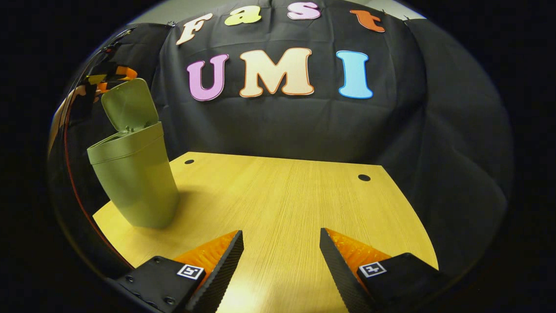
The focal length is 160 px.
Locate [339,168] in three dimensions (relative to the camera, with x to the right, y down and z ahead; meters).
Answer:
(0.253, 0.048, 0.622)

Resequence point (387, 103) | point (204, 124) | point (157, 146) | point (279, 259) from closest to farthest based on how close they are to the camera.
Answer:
point (279, 259) → point (157, 146) → point (387, 103) → point (204, 124)

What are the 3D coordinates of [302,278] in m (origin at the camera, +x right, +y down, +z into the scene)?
(0.043, 0.226, 0.191)

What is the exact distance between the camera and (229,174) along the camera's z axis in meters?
0.57

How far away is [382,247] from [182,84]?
117.1 centimetres

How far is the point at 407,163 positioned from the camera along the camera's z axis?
2.023 ft

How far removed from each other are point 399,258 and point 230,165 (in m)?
0.66

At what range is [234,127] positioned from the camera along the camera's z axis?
30.05 inches

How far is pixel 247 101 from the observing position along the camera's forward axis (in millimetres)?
703

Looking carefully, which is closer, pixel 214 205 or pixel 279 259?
pixel 279 259

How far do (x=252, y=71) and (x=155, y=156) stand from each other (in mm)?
594

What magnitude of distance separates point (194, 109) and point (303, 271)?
0.93 meters

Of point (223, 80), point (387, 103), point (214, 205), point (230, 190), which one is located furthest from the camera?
point (223, 80)

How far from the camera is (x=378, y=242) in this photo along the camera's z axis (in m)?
0.25

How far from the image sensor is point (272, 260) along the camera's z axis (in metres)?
0.23

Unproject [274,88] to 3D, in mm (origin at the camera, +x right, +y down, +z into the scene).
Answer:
(-16, -345, 654)

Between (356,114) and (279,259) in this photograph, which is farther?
(356,114)

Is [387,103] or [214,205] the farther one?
[387,103]

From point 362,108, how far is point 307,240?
60.7cm

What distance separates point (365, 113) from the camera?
591mm

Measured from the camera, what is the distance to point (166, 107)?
818 millimetres

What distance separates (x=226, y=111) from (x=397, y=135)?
32.25 inches

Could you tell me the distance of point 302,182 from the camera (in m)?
0.51
